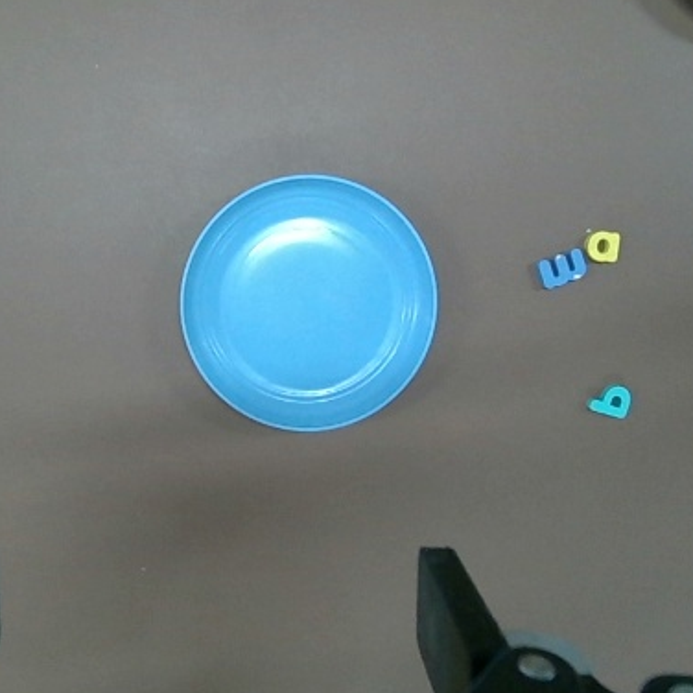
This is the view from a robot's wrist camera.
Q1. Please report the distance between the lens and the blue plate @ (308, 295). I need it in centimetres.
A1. approximately 56.4 centimetres

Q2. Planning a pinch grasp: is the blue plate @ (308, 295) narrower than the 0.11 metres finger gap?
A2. no

